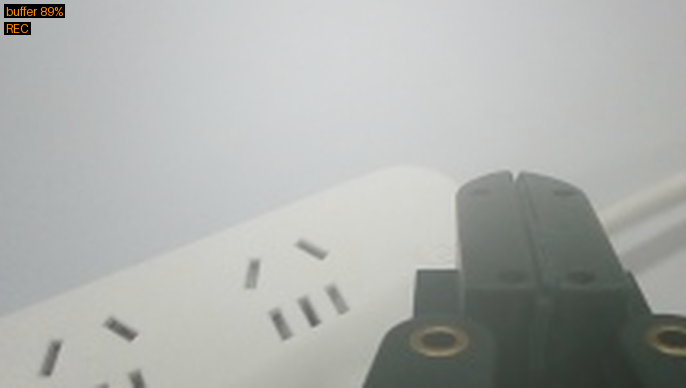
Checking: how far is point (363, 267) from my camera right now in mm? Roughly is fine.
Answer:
155
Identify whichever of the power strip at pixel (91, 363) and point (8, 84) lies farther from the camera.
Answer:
point (8, 84)
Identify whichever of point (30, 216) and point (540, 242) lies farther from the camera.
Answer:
point (30, 216)
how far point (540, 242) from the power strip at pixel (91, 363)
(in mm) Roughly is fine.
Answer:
98
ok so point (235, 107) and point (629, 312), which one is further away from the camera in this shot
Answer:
point (235, 107)
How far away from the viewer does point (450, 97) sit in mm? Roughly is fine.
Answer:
237
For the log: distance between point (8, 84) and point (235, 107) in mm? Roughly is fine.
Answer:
76
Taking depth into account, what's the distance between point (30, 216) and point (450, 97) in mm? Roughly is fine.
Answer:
132
